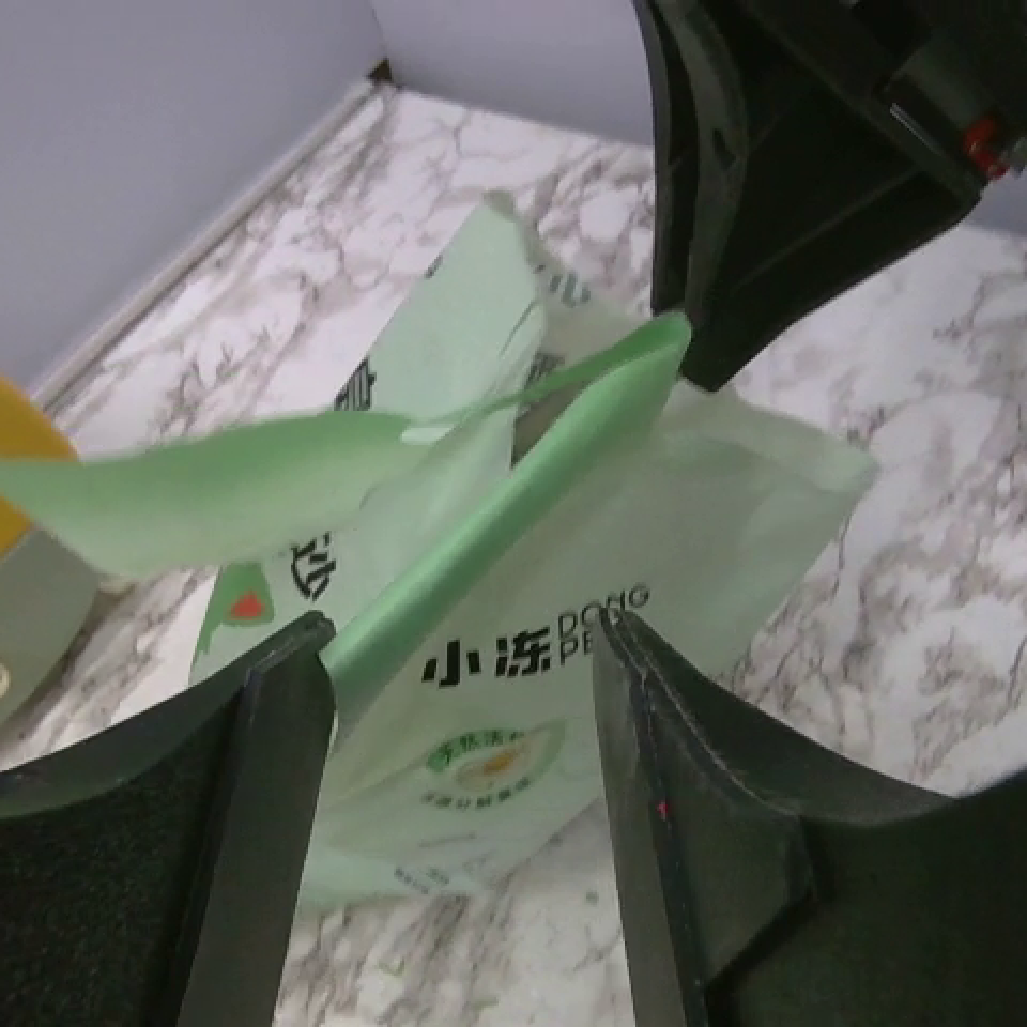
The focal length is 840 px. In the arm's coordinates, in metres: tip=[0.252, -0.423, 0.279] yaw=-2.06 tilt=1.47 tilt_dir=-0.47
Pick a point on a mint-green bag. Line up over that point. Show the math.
Mint-green bag: at (465, 540)
Going straight down, the gripper lands at: (613, 897)
Gap right in the picture ≈ 0.002 m
Gap up in the picture ≈ 0.016 m
Picture right, in the arm's axes = (cos(yaw), sin(yaw)) = (cos(-2.06), sin(-2.06)) = (-0.470, -0.883)
Picture up, in the arm's axes = (-sin(yaw), cos(yaw)) = (0.883, -0.470)
Move = gap right * picture right + gap up * picture up = 0.002 * (-0.470, -0.883) + 0.016 * (0.883, -0.470) = (0.013, -0.009) m
Goal = tip + move = (0.252, -0.423) + (0.013, -0.009) = (0.265, -0.432) m
Length of the move = sqrt(0.013^2 + (-0.009)^2) = 0.016 m
Already lined up (within 0.02 m)? 0.016 < 0.02, so yes
